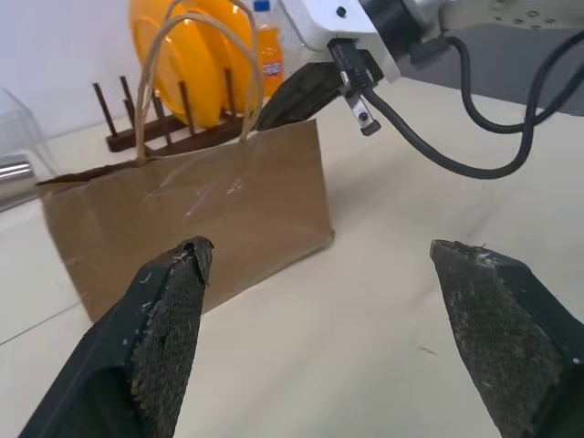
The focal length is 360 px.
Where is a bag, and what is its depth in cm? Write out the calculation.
Pixel: (252, 196)
Edge pixels: (62, 259), (327, 200)
Apparent size = √((327 − 62)² + (259 − 200)²) = 271 px
Physical size ≈ 20.3 cm
Depth = focal length × physical size ÷ apparent size = 360 × 20.3 ÷ 271 = 27.0 cm
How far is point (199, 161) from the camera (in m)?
0.248
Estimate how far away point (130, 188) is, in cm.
23.0
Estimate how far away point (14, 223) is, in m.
0.409
